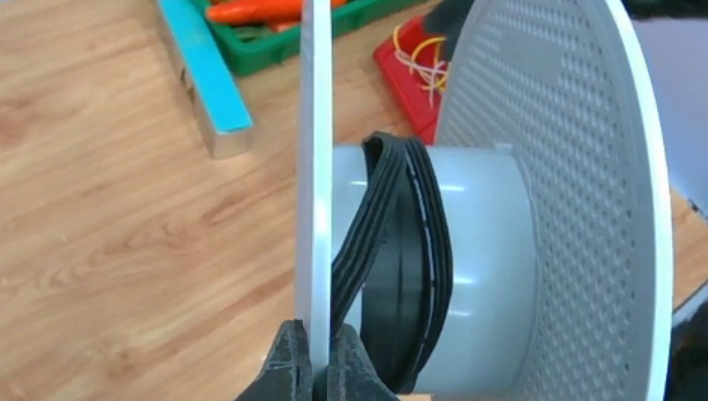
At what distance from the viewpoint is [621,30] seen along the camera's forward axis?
0.455ft

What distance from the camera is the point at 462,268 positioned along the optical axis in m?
0.167

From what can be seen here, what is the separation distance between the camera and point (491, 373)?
0.171 m

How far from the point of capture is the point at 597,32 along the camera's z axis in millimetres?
147

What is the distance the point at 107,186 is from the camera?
0.637 m

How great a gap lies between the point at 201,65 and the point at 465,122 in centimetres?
51.8

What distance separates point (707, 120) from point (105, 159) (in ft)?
2.439

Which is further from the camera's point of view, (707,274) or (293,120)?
(707,274)

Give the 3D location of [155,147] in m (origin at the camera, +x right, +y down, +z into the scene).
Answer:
(-0.208, -0.054, 0.676)

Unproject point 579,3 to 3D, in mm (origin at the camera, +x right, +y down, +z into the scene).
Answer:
(52, -45, 156)

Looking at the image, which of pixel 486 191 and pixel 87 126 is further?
pixel 87 126

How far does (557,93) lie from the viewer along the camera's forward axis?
0.163 meters

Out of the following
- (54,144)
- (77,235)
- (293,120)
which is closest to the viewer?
(77,235)

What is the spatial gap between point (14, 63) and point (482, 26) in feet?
2.034

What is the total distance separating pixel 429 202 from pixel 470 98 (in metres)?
0.063

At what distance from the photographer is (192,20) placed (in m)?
0.711

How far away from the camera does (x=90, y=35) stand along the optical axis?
2.376 feet

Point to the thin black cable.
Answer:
(401, 256)
